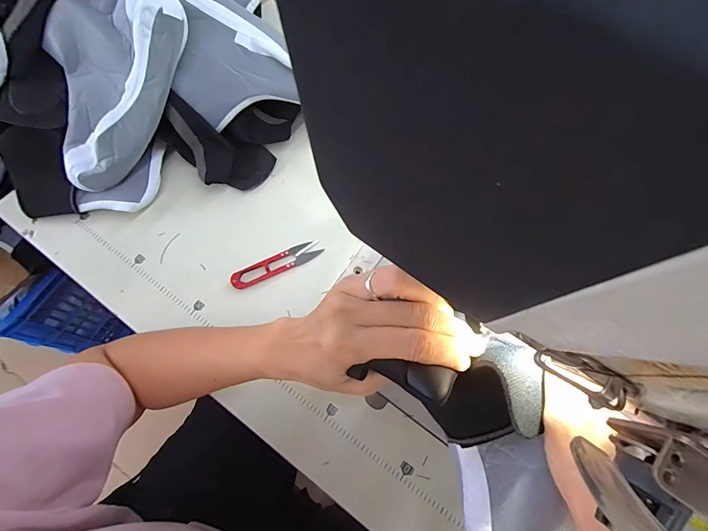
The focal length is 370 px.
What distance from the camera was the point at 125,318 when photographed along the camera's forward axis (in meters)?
0.424

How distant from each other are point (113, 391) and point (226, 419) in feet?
0.891

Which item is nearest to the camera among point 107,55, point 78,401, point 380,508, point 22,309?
point 78,401

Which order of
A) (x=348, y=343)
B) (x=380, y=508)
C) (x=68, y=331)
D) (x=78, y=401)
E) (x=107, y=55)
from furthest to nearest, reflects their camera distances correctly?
(x=68, y=331) > (x=107, y=55) > (x=380, y=508) > (x=78, y=401) > (x=348, y=343)

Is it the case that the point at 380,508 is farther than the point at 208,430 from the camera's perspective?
No

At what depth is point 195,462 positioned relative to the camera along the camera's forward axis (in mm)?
514

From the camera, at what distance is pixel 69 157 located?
1.438 ft

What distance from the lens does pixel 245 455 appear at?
20.43 inches

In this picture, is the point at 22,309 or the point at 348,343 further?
the point at 22,309

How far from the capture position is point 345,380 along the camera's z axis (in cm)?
23.8

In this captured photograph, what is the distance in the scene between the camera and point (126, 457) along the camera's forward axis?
0.525m

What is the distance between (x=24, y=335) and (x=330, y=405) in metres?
0.556

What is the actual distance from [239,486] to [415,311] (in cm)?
44.7

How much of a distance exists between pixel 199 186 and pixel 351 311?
1.169ft

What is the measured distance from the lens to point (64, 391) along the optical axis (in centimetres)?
27.0

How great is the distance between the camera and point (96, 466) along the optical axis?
28.7 centimetres

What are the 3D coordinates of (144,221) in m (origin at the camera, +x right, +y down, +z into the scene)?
(-0.270, -0.056, 0.471)

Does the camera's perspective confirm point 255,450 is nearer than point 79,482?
No

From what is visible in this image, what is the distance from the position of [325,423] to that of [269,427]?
0.061 m

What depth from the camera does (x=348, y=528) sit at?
0.496m

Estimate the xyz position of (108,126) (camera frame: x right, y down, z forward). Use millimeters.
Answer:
(-285, -161, 424)

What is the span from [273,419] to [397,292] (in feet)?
0.871

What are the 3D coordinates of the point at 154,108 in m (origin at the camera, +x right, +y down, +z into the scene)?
(-0.235, -0.185, 0.432)
